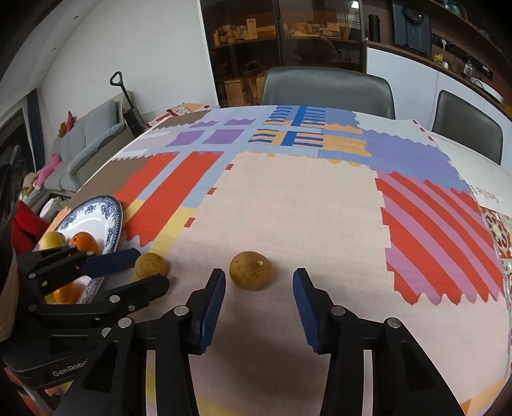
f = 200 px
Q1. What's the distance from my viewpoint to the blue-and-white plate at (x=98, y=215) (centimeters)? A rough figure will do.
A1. 21

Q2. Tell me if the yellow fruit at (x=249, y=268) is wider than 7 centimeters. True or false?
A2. False.

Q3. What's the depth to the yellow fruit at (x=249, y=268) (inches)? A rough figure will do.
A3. 5

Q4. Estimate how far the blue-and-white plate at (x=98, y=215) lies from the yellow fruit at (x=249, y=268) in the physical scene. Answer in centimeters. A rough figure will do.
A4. 24

